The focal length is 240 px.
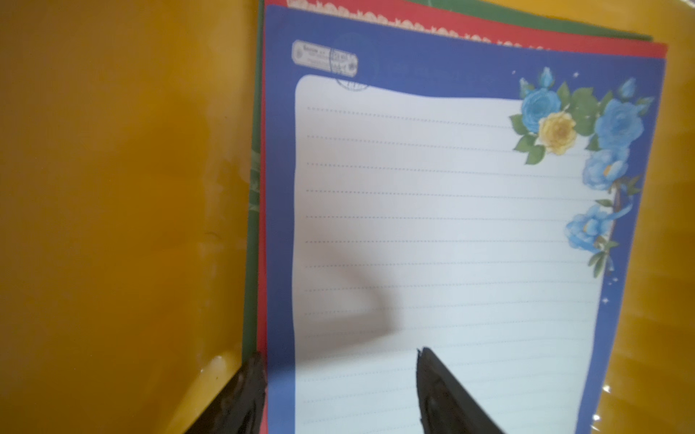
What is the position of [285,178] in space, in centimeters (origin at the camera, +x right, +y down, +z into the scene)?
(-2.1, -1.5, 9.0)

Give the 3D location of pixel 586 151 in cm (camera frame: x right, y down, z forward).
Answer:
(10.9, -2.9, 10.8)

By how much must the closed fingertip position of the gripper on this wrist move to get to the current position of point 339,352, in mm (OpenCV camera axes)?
(-1, 1, 8)

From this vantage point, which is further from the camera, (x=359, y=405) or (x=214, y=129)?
(x=359, y=405)

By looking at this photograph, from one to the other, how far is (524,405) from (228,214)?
6.36 inches

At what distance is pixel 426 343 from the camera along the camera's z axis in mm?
108

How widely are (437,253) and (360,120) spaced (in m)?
0.06

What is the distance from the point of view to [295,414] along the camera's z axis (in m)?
0.10

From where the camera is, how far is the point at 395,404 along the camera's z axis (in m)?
0.11

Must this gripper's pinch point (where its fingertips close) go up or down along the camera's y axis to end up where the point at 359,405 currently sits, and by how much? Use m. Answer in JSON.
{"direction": "down", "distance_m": 0.025}

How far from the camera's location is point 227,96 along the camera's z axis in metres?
0.09

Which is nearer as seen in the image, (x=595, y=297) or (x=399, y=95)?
(x=399, y=95)

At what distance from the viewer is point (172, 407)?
98mm

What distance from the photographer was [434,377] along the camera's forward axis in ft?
0.25

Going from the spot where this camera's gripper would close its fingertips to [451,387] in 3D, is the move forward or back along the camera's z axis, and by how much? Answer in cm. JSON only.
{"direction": "back", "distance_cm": 2.4}

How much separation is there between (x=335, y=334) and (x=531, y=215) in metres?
0.10

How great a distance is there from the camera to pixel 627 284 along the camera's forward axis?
12.0 cm

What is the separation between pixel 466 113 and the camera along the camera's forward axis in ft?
0.32

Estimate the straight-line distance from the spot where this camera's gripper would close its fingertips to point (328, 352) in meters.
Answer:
0.009

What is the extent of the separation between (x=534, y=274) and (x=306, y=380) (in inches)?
4.34

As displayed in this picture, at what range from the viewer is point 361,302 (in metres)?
0.10

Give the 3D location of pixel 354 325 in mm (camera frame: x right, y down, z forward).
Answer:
(6, 41, 102)

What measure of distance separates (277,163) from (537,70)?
0.367 feet

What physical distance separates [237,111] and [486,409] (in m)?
0.17
